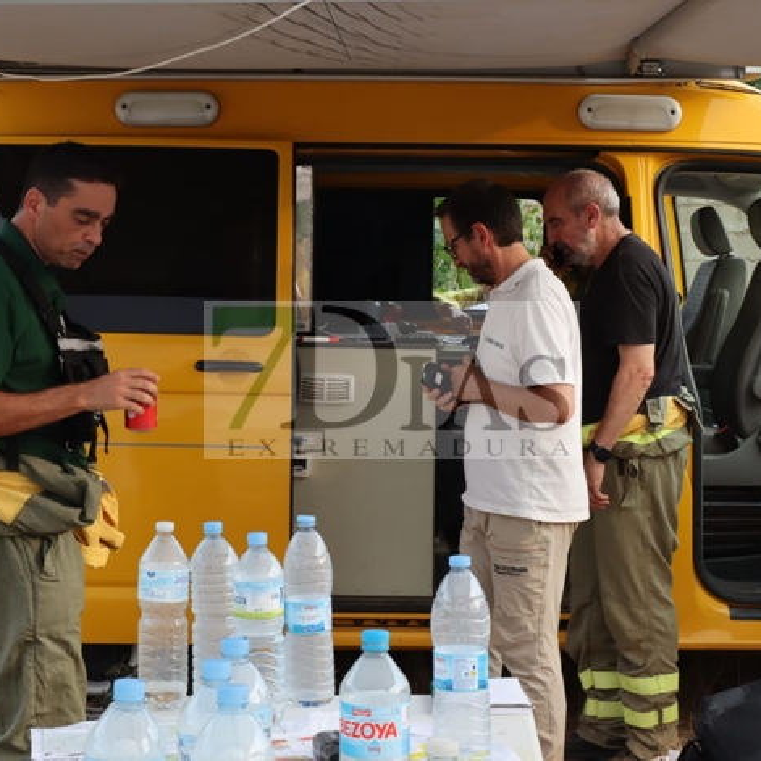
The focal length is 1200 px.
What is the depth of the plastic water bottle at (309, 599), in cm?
250.6
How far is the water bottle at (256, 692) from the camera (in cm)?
200.4
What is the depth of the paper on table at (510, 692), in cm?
242.4
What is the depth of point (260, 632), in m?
2.37
